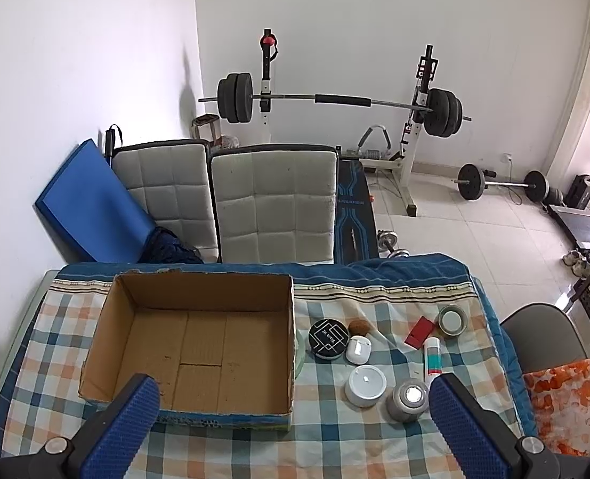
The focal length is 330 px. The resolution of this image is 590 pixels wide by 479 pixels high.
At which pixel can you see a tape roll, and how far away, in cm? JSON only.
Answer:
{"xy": [452, 321], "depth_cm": 58.4}

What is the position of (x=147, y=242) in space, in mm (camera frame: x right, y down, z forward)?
(-521, 1, 1073)

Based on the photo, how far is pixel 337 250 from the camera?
1.648 metres

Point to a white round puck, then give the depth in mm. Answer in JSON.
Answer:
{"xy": [365, 384], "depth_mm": 491}

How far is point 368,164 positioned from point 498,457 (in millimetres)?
2420

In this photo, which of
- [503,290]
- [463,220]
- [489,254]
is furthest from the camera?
[463,220]

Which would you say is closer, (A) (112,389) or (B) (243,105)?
(A) (112,389)

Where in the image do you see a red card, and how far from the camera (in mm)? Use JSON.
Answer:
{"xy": [419, 331], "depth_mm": 588}

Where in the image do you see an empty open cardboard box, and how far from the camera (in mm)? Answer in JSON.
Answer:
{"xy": [195, 343], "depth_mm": 567}

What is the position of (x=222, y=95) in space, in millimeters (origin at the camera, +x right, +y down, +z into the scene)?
(-407, -835, 1711)

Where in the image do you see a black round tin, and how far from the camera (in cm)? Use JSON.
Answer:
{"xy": [326, 339], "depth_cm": 56.7}

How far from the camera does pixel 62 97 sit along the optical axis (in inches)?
28.23

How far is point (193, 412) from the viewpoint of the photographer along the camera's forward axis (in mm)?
373

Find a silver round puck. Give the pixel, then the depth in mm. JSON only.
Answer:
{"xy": [407, 399], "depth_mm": 458}

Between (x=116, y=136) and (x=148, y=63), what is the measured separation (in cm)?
52.5

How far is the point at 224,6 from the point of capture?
5.584 feet

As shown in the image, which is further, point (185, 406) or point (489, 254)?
point (489, 254)

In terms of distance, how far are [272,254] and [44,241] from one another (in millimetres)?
748

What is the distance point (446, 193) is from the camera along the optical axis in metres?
2.326

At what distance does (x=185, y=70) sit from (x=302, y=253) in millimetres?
1445

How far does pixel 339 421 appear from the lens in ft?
1.531

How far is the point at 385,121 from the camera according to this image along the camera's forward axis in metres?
2.218

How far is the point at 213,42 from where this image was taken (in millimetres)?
1880
